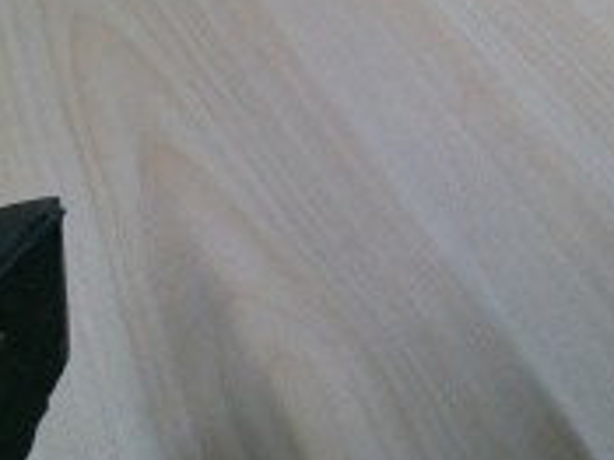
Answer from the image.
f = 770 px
Identify the one closer to the camera: the point at (591,237) or the point at (19,117).
=> point at (591,237)
Depth estimate for the point at (559,103), please. (in mm) Roughly is fine. Leave out the unit.
=> 151
The point at (285,170) — depth in mm? Roughly is fine. Leave out the unit.
=> 148
From where this photo was taken, how far away is the point at (538,272) in mm? Roughly is fine. Leave out the unit.
=> 134
Checking: how far is the point at (366,279) from my camera right now in mm? Roughly is fine. Leave out the unit.
=> 136
Check: the point at (138,300) nearer than 62 mm to camera?
=> No.
